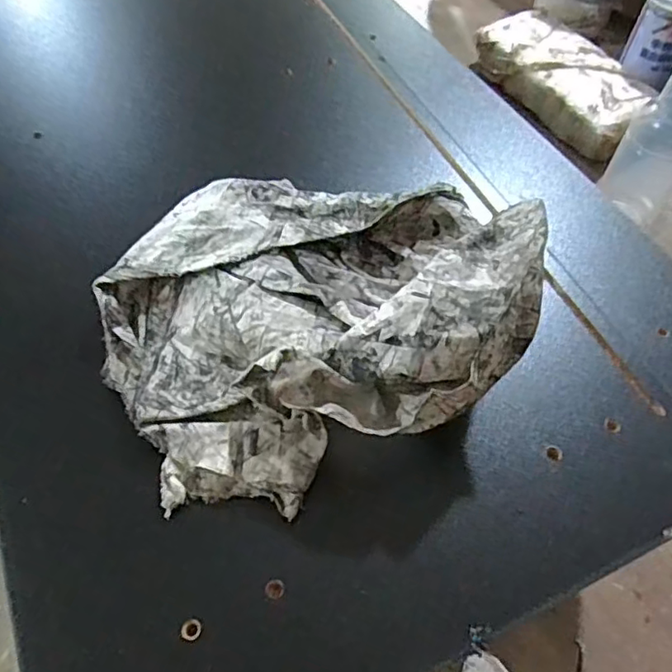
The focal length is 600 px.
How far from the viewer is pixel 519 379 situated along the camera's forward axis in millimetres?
272

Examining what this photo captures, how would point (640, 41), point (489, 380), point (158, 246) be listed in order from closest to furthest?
1. point (489, 380)
2. point (158, 246)
3. point (640, 41)

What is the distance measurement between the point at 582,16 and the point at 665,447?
0.754 meters

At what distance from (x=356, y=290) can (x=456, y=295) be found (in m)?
0.050

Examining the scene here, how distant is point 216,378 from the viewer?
258 mm

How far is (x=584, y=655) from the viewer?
0.420 meters

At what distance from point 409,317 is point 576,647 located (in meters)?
0.325

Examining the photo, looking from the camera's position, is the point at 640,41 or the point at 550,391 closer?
the point at 550,391

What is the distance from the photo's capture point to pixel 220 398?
0.828 feet

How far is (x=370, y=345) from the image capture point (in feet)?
0.771

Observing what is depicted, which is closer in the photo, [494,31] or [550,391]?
[550,391]

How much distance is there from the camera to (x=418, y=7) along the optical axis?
0.901 meters

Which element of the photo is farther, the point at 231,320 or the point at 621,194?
the point at 621,194

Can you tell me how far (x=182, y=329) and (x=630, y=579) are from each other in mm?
389

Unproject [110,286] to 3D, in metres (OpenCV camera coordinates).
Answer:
(-0.103, -0.022, 0.275)

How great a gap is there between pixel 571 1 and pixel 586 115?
0.767ft

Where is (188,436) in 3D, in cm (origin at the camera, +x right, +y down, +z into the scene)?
(-5.9, 4.0, 24.4)

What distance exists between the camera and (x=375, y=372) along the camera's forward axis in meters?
0.234

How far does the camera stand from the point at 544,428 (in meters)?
0.263

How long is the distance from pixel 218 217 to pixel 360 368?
11.4 cm

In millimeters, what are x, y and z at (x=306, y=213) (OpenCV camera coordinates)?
(-15, -62, 305)

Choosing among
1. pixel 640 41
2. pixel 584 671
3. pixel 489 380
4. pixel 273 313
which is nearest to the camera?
pixel 489 380

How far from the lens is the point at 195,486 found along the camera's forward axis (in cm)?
24.1
